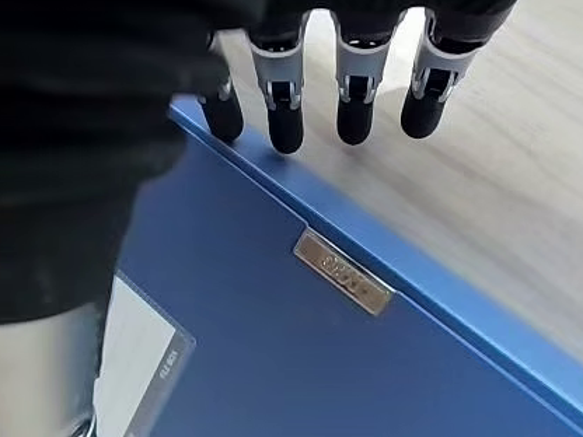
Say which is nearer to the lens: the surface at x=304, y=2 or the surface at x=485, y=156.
The surface at x=304, y=2.
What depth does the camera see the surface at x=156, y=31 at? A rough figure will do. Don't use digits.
Five centimetres.
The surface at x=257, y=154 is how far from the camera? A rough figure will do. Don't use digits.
Eighteen centimetres.
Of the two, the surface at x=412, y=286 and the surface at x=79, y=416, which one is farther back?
The surface at x=412, y=286.
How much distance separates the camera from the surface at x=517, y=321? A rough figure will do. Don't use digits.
Fifteen centimetres.
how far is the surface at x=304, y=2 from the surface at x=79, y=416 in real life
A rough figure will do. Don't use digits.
Nine centimetres.
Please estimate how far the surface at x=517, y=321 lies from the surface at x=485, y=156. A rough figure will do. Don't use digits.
Eight centimetres.
